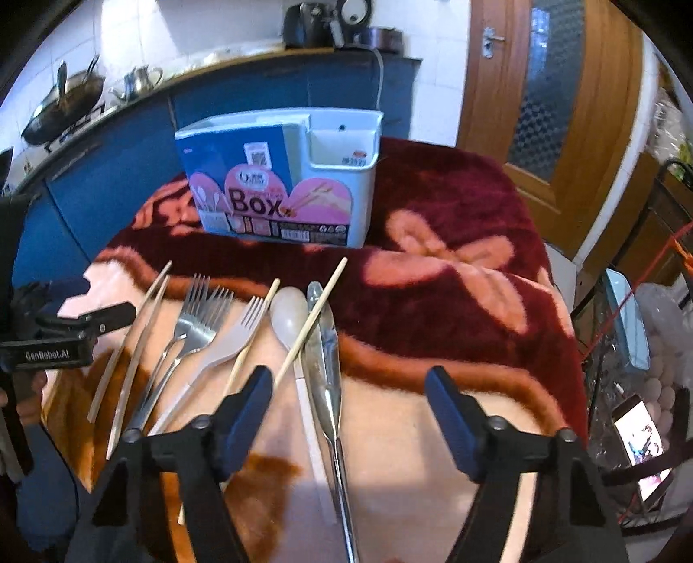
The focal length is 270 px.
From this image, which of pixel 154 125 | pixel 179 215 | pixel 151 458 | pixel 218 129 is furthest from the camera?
pixel 154 125

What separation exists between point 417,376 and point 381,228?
16.6 centimetres

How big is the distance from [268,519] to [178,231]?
30.4 cm

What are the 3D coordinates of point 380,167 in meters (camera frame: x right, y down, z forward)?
(0.047, -0.186, 0.337)

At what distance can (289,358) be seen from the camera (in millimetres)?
159

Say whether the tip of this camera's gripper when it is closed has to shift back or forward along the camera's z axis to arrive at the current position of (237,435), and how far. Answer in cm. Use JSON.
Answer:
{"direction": "back", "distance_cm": 5.8}

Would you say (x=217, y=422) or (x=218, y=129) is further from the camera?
(x=218, y=129)

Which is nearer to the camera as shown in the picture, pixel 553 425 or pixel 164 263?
pixel 553 425

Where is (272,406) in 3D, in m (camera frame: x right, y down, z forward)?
(-0.045, 0.064, 0.149)

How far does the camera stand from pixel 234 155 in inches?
6.89

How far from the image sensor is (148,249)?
0.249 m

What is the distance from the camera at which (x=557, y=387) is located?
0.464 ft

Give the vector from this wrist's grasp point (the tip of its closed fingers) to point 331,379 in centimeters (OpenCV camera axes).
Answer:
(-1.1, 1.1, 2.8)

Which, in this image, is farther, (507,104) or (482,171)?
(507,104)

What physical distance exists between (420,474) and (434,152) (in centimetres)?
44.9

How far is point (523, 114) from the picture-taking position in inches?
32.00

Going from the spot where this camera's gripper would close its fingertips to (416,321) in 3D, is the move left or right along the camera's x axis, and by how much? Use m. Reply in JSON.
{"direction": "right", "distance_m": 0.048}

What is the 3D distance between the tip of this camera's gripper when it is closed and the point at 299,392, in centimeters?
4.0

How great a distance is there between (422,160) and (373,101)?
91.5 cm

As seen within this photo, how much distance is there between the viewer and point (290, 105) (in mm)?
702

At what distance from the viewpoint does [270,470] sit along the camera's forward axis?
12.4cm

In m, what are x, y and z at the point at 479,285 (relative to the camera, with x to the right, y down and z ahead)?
(0.108, -0.013, 0.199)

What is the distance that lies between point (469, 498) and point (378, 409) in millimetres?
80

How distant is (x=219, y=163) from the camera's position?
183mm

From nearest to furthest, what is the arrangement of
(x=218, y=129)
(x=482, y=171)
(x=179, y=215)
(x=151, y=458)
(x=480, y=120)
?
1. (x=151, y=458)
2. (x=218, y=129)
3. (x=179, y=215)
4. (x=482, y=171)
5. (x=480, y=120)

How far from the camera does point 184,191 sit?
0.331 meters

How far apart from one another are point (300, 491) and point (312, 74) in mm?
1051
